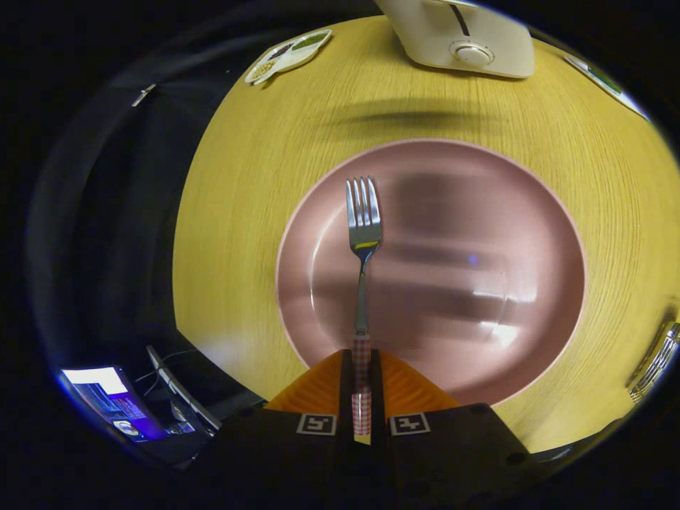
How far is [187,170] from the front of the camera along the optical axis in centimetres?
61.7

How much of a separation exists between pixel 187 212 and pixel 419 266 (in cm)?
40.0

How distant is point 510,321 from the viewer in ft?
0.395

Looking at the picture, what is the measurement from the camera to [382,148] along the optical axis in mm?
143

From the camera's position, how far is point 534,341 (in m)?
0.105

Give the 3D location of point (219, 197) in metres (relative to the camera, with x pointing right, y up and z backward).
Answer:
(-0.176, 0.096, -0.294)

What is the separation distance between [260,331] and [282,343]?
34 millimetres

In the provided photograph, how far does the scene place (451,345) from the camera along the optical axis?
14.1 cm

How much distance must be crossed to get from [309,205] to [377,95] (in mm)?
154

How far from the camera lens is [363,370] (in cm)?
11.2

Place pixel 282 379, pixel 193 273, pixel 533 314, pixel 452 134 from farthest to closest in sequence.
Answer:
pixel 193 273
pixel 282 379
pixel 452 134
pixel 533 314

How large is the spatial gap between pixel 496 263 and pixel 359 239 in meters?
0.100

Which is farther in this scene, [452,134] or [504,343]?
[452,134]

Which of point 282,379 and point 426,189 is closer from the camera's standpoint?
point 426,189

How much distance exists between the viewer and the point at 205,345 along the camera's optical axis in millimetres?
314

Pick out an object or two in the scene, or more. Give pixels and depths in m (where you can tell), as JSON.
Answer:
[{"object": "pink plate", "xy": [542, 212], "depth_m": 0.103}, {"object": "white appliance", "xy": [465, 38]}, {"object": "wire cutlery holder", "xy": [657, 361]}, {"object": "fork", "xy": [363, 234], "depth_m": 0.167}]

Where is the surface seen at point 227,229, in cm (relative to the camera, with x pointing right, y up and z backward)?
(-14.9, 3.9, -27.9)

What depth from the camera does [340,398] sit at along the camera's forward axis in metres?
0.079
